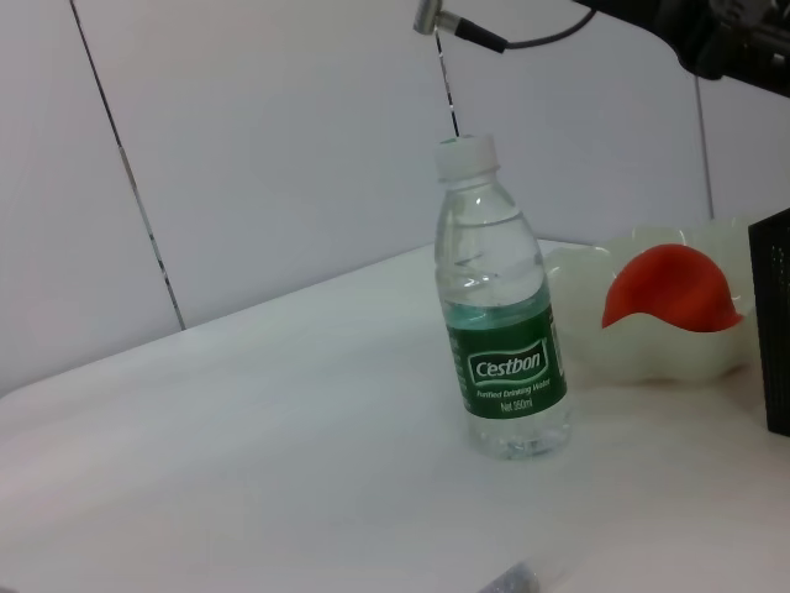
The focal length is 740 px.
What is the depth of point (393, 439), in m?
0.477
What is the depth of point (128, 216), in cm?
83.6
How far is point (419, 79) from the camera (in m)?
0.951
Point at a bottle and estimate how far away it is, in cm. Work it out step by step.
Pixel: (491, 284)
Edge pixels: (463, 138), (526, 456)
Apparent size = √((526 - 463)² + (456 - 138)²) = 324 px
Real size ≈ 17.5 cm
Depth = focal length × real size / apparent size = 740 × 17.5 / 324 = 40.0 cm
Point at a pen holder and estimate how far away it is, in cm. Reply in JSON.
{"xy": [769, 235], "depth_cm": 34.9}
